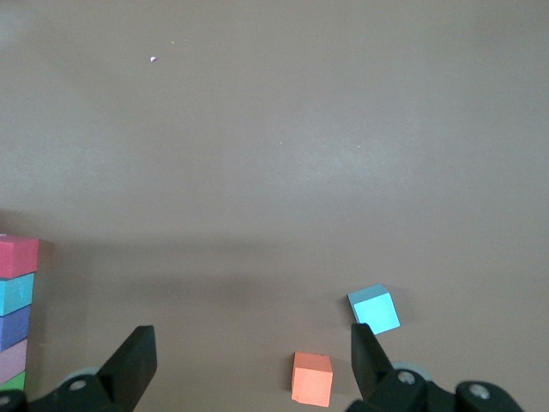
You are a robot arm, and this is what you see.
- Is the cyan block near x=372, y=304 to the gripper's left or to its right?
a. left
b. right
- b
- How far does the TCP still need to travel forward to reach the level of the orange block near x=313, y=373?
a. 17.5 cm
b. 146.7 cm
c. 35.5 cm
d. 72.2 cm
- c
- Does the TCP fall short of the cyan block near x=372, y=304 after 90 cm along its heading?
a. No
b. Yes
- a
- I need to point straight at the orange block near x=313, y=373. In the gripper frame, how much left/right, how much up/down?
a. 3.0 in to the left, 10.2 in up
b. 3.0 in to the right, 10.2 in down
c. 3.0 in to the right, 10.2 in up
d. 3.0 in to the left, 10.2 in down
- b
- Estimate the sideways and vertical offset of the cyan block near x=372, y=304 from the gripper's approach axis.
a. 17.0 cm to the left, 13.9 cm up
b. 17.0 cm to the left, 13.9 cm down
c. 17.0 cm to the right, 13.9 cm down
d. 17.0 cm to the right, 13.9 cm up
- c
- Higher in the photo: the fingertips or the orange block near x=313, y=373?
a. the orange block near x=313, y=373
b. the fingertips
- b
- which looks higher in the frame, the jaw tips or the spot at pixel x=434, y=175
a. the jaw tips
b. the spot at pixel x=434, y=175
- b
